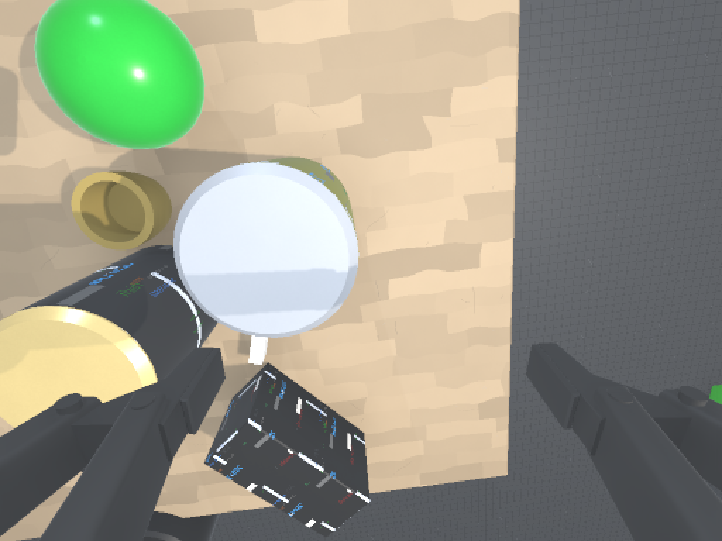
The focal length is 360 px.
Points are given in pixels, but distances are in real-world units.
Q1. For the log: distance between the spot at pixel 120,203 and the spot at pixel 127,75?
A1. 10.0 cm

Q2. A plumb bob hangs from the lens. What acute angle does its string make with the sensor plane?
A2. 71°

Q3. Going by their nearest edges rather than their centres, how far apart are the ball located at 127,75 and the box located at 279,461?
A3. 16.4 cm

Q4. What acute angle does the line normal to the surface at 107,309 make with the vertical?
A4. 90°

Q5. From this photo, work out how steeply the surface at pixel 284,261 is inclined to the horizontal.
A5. 0°

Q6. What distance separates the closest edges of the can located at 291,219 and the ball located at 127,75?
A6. 3.7 cm

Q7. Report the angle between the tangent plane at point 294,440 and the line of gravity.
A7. 1°

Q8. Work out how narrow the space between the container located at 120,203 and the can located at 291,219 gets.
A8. 4.3 cm

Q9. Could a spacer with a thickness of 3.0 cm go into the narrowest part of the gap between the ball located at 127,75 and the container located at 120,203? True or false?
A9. false

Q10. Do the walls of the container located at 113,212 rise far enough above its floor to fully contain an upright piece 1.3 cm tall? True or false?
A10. true

